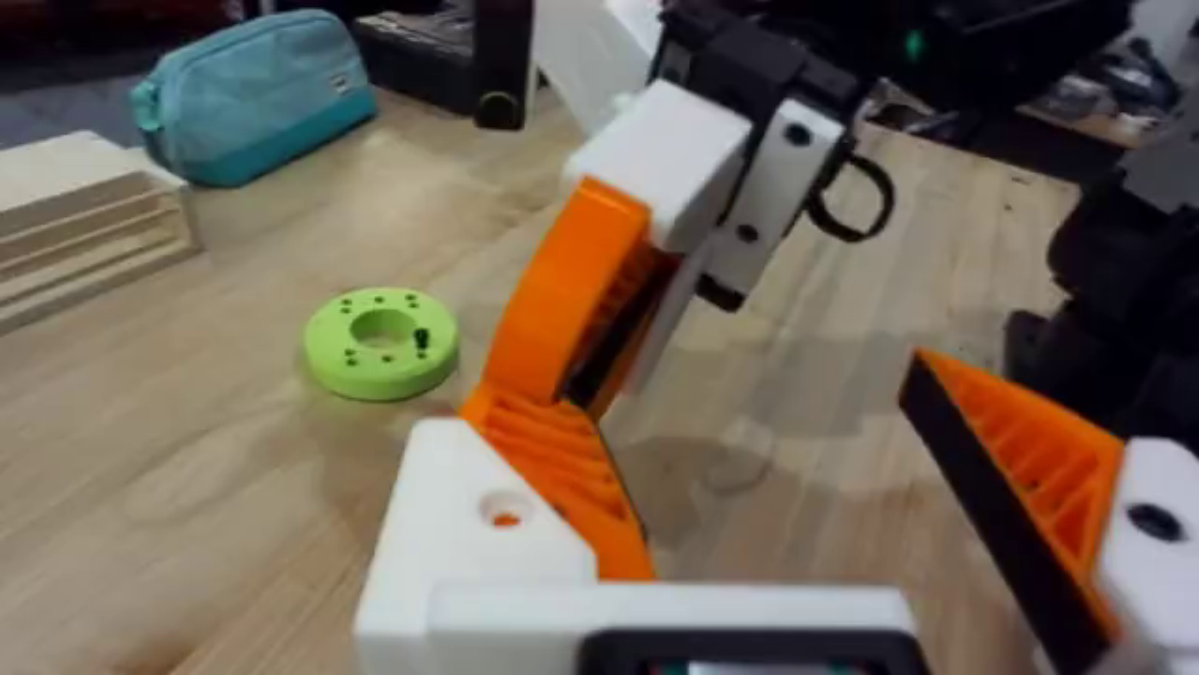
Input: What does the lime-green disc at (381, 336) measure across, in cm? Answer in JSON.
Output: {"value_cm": 8.4}
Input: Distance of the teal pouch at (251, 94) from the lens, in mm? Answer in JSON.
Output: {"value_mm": 550}
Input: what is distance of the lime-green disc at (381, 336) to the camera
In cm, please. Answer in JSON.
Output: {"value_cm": 42.3}
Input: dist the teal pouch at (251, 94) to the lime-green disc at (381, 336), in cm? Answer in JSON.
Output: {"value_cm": 27.5}
